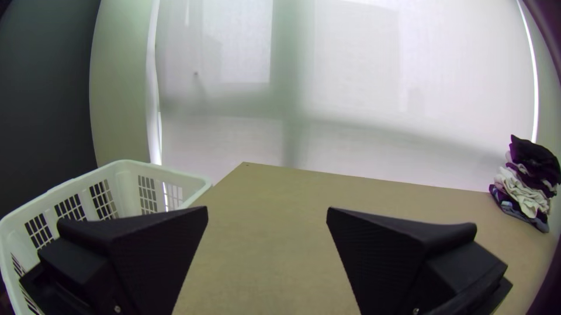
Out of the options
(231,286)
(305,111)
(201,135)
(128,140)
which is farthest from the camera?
(128,140)

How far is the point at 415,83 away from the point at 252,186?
566 mm

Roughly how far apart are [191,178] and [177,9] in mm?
632

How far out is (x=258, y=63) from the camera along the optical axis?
0.559m

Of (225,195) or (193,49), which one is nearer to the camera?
(225,195)

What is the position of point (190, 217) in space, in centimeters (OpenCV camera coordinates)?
(-3.5, 2.6, 8.5)

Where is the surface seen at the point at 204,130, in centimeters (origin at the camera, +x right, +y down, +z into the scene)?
(-21.2, -10.5, 66.5)

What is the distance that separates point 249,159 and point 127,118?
0.596 meters

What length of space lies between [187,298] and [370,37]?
2.334 ft

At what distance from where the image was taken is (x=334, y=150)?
1.913ft

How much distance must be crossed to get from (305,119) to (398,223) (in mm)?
543

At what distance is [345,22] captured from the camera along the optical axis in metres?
0.458

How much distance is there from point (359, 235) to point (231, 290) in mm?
187

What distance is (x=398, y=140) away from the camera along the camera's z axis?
51.7 centimetres

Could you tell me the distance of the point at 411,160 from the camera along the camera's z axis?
1.704 ft

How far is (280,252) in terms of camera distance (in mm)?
262

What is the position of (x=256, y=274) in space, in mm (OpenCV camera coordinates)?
(-13, 141, 223)

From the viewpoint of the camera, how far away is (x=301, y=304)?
180 mm

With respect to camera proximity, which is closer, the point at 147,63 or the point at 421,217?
the point at 421,217

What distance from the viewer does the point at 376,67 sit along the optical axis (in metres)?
0.480

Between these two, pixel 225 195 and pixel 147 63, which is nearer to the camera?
pixel 225 195

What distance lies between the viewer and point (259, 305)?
0.583 feet

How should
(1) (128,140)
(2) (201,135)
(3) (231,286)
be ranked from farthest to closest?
(1) (128,140)
(2) (201,135)
(3) (231,286)
